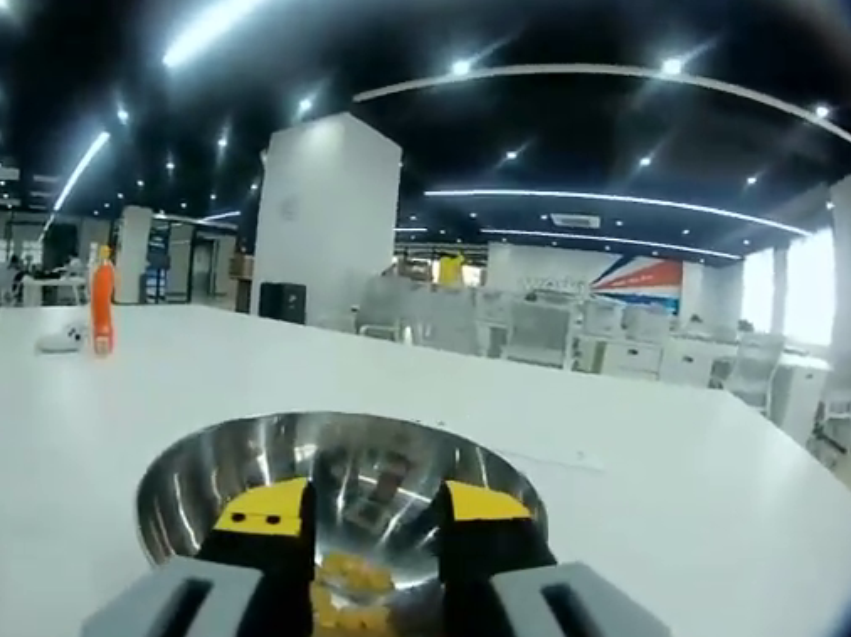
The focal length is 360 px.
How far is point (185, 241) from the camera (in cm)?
541.1
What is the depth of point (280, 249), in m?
3.28
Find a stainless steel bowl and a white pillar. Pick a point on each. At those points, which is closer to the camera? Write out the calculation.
Stainless steel bowl: pixel (377, 471), depth ≈ 21.1 cm
White pillar: pixel (328, 207), depth ≈ 304.3 cm
Comparison: 21.1 < 304.3
Closer to the camera: stainless steel bowl
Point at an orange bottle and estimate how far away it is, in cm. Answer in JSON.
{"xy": [103, 274], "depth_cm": 58.6}
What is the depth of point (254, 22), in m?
1.90
